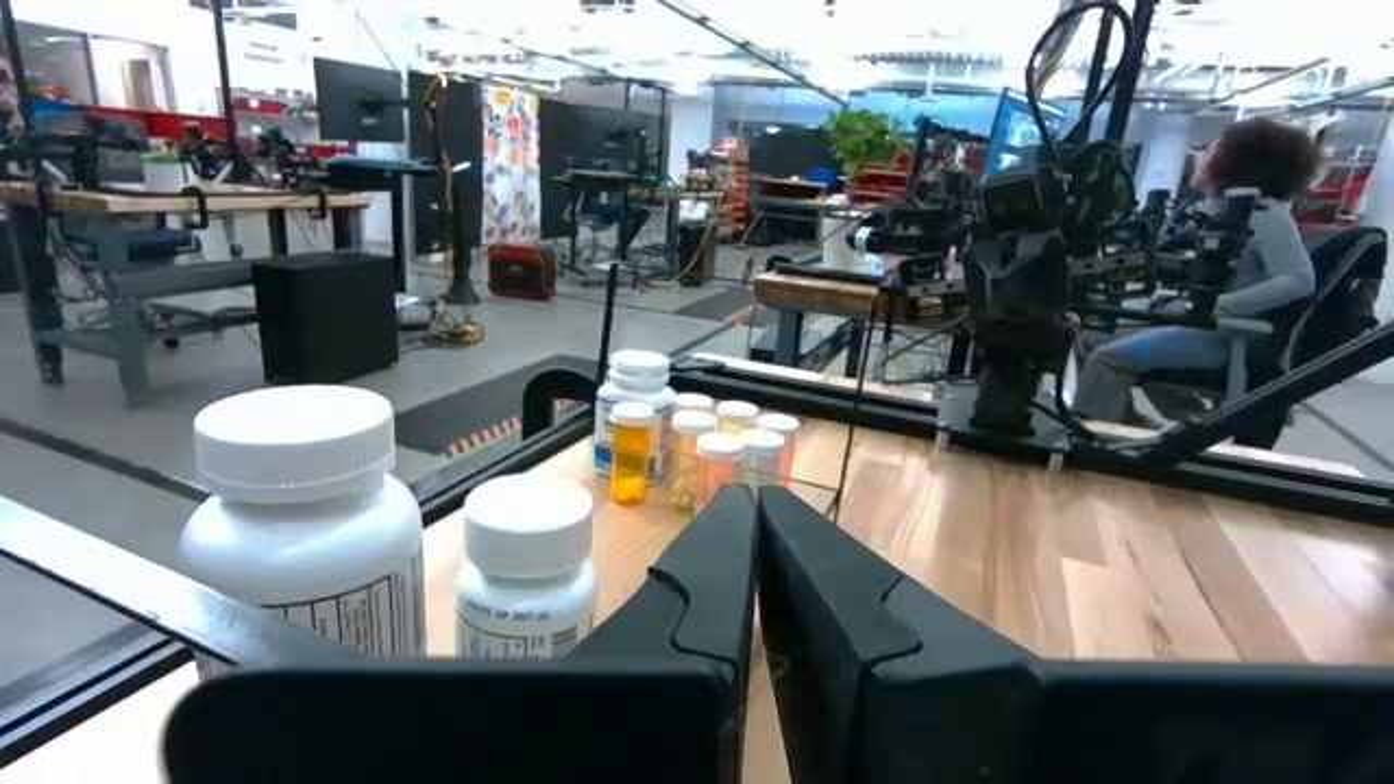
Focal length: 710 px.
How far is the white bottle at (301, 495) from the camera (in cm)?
22.5
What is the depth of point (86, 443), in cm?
243.8
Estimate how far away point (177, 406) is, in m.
2.816
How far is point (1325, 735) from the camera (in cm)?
3.6
